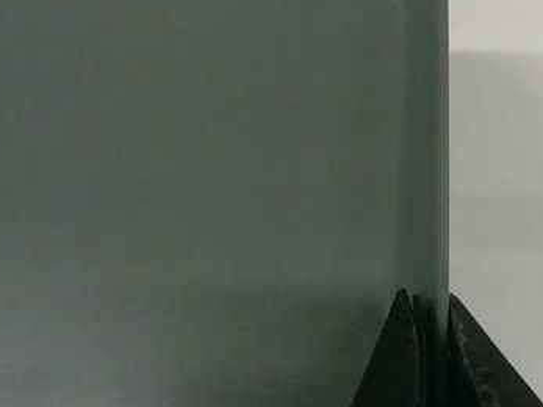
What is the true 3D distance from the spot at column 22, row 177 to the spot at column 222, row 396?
roughly 6.1 cm
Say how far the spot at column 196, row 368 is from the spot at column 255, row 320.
roughly 1.3 cm
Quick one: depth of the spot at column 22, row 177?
roughly 13.2 cm
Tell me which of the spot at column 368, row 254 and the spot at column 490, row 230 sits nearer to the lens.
the spot at column 368, row 254
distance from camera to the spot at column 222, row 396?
roughly 10.7 cm
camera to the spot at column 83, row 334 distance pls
roughly 11.6 cm
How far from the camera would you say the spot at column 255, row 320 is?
roughly 11.1 cm
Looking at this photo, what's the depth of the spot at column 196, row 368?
roughly 11.0 cm
